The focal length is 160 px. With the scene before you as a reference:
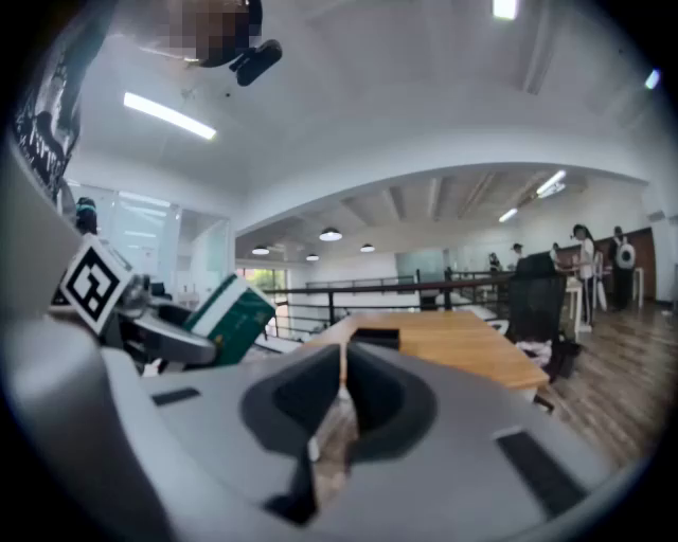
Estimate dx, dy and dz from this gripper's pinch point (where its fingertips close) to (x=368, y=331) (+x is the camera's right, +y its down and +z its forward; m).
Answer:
(0.122, 0.263, 0.624)

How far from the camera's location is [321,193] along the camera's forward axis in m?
1.919

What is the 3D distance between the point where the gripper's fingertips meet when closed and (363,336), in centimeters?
70.0

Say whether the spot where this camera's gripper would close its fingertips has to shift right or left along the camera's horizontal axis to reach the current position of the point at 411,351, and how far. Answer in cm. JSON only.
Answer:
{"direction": "right", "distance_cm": 29.7}

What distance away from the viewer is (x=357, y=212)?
573.0 cm

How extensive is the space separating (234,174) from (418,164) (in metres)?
3.559

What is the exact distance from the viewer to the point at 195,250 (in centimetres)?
356.7

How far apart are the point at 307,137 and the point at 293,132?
0.448m

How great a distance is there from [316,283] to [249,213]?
559.9 centimetres

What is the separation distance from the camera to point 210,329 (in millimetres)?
139

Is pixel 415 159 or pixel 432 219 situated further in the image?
pixel 432 219

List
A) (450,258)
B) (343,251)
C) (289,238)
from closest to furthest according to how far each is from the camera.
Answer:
(450,258)
(289,238)
(343,251)

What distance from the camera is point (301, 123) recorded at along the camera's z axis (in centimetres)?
215.8

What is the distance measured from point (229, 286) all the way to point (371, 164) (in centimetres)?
197.0

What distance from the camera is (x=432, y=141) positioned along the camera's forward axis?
4.449 ft

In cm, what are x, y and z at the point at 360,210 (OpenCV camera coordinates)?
(60.4, -205.5, 561.5)

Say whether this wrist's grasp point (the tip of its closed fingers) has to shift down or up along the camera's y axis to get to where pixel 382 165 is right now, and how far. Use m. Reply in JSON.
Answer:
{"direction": "up", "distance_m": 1.185}

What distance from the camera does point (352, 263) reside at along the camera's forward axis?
7.270 m

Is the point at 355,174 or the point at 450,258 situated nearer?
the point at 355,174

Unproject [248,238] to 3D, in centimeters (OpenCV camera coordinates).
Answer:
(-377.2, -108.9, 568.5)

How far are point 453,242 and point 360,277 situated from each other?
4201mm

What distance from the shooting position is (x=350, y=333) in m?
0.898

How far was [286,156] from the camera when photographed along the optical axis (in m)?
2.370

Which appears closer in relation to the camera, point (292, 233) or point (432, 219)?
point (432, 219)

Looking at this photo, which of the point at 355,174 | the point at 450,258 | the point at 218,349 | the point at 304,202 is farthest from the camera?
the point at 450,258

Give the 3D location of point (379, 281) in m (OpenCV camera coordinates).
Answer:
(1.536, 0.637, 6.749)

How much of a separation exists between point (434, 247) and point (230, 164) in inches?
279.01
